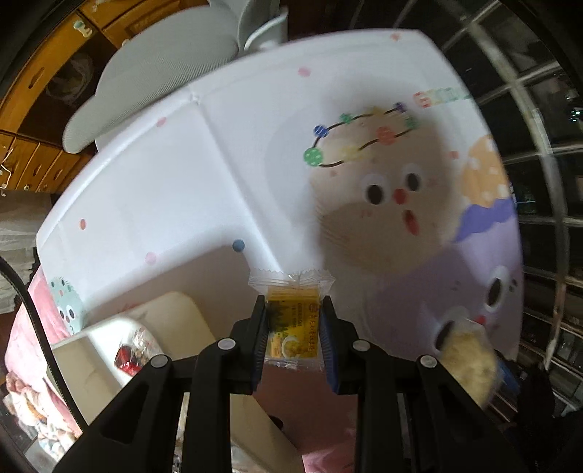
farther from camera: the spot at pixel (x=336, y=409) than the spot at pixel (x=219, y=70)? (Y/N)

Y

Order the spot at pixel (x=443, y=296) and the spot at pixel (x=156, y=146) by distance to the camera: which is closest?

The spot at pixel (x=156, y=146)

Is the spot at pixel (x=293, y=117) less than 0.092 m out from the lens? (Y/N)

N

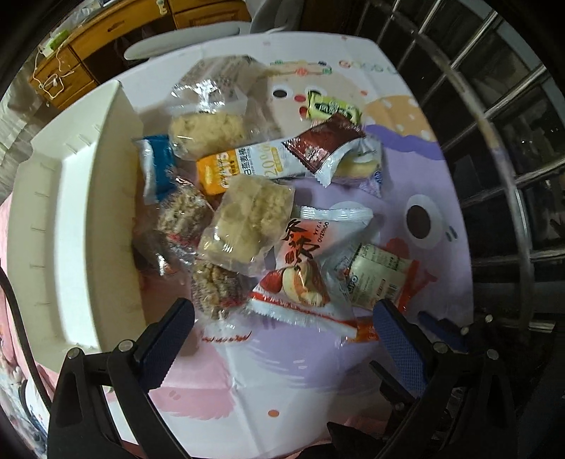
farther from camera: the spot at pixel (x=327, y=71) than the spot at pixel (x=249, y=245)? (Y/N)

Y

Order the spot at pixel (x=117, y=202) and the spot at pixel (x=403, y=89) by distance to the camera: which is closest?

The spot at pixel (x=117, y=202)

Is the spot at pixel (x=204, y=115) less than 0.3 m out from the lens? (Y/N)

Y

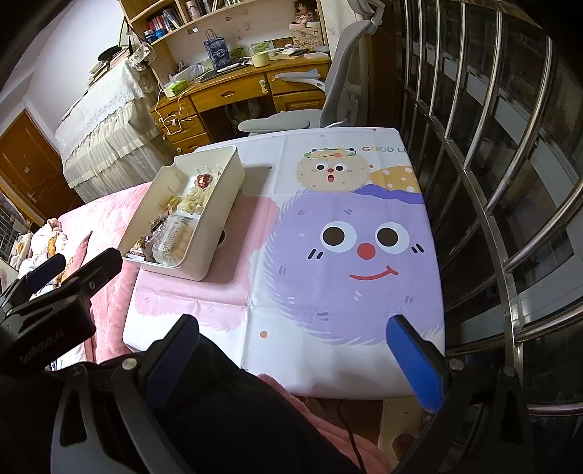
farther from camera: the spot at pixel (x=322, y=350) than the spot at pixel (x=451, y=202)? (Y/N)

N

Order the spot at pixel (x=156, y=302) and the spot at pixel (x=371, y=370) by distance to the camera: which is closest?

The spot at pixel (x=371, y=370)

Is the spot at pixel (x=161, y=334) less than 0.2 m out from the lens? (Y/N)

N

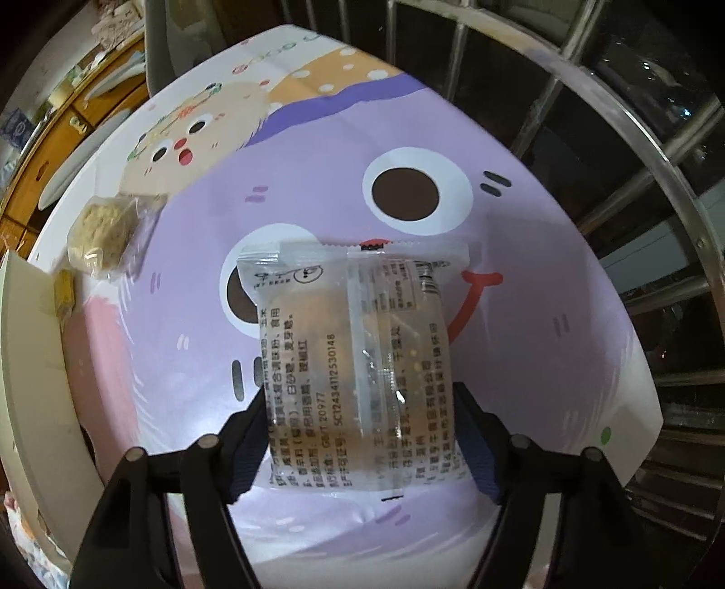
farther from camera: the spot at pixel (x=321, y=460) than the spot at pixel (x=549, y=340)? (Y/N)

N

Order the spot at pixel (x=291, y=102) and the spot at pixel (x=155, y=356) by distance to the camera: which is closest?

The spot at pixel (x=155, y=356)

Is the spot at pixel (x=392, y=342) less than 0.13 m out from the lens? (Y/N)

Y

